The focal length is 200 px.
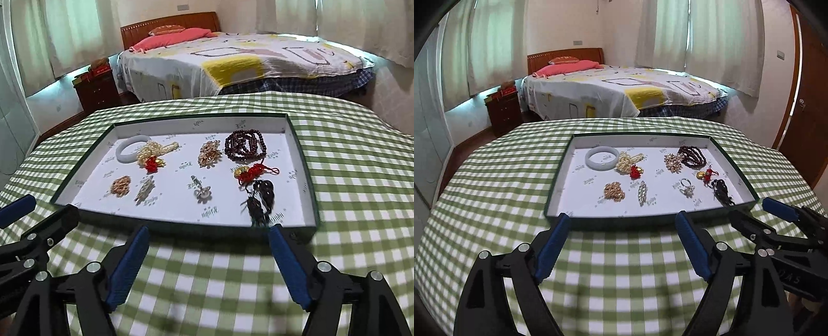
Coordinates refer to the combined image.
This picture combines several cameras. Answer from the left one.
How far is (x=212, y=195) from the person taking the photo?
0.233 meters

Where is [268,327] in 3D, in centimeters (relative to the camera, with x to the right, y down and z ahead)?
(4.9, 12.9, 11.6)

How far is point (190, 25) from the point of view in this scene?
2.182 m

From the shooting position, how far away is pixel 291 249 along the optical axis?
86mm

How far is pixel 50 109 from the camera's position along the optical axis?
1.839m

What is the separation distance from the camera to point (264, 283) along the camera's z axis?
14.7 centimetres

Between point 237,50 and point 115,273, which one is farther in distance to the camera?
point 237,50

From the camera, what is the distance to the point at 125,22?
5.952ft

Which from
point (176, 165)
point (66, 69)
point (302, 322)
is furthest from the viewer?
point (66, 69)

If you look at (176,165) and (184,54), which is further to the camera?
(184,54)

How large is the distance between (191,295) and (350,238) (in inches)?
6.79

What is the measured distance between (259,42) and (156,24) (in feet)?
5.569

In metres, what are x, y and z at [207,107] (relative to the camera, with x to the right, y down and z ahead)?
(0.000, -0.143, 0.451)

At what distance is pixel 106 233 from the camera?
0.207 m

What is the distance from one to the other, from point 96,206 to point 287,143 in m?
0.299

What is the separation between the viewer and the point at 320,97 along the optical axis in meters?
0.453

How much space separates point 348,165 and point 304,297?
258mm
